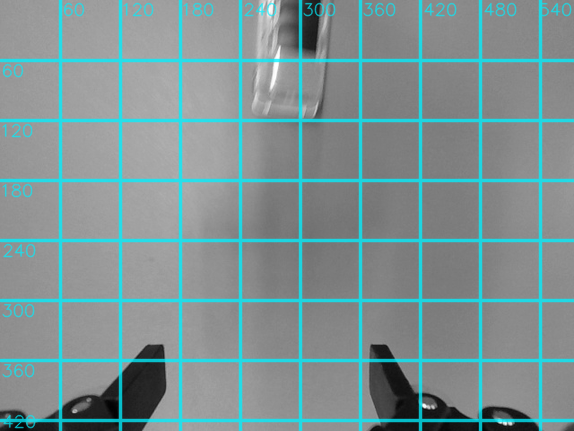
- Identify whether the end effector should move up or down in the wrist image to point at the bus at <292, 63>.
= up
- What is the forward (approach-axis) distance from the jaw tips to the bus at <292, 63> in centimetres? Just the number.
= 9.0
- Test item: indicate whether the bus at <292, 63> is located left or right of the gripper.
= right
